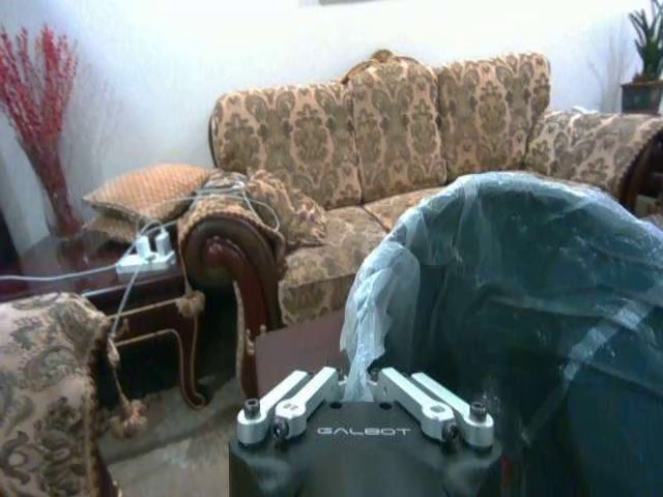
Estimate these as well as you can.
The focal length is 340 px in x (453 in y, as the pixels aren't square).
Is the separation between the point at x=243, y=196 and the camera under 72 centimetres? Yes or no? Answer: no
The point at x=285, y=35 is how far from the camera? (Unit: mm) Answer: around 1897 millimetres
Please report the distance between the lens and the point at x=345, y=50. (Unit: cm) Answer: around 200.1 centimetres
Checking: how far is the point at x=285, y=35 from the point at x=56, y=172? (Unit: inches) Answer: around 49.9 inches
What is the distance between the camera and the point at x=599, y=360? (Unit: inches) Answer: around 8.6 inches
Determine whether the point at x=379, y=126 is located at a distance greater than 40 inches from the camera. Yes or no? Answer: yes
